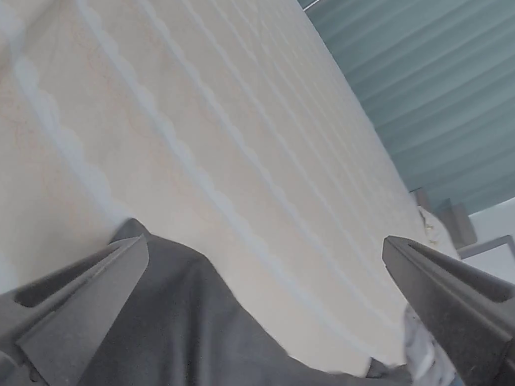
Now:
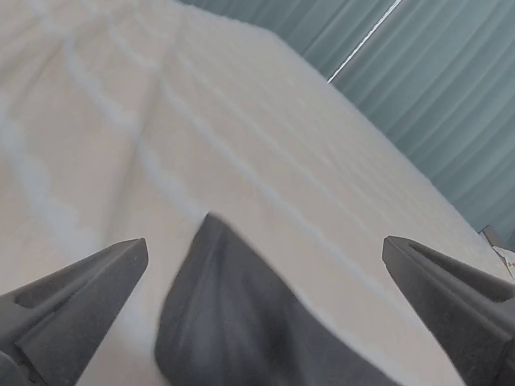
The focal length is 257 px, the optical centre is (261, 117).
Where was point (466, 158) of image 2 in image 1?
[414, 120]
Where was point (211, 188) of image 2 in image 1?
[124, 27]
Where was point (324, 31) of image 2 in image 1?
out of view
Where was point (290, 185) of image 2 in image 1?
[200, 52]
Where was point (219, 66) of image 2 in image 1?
out of view
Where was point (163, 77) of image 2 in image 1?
out of view
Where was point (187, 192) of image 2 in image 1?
[103, 22]
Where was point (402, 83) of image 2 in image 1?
[374, 31]
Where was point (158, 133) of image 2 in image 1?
out of view
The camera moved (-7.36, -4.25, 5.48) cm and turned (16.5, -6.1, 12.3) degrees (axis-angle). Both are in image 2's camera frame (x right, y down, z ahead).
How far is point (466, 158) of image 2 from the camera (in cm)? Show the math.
Match in image 1: (414, 120)
Lens distortion: too large to triangulate
Estimated depth ≈ 113.7 cm
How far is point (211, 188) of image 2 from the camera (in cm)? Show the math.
Match in image 1: (124, 27)
Lens distortion: too large to triangulate
Estimated depth ≈ 17.8 cm
